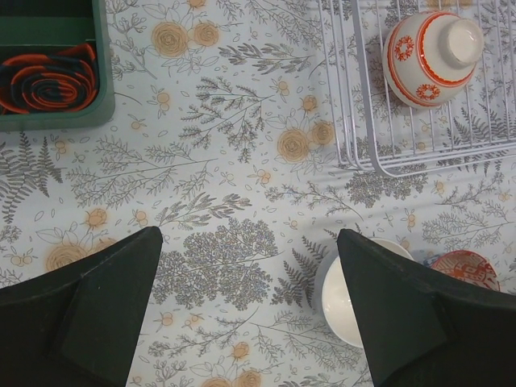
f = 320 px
What's the distance from my viewpoint to the red-white patterned bowl at column 432, row 50? I need it in mm.
333mm

In the left-right direction, how far is the dish rack at column 388, row 137 from the fingers? I need it in mm.
176mm to the right

Which direction, left or right, aligns the end effector with the green compartmented tray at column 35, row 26?
left

Camera view: the red-white patterned bowl at column 432, row 50 left or right of the gripper?
right

Need depth of the dish rack at column 388, row 137 from the camera. I need it in mm.
406mm

Report the distance the green compartmented tray lies ahead of the fingertips along the gripper's heading. I need it in mm.
251mm

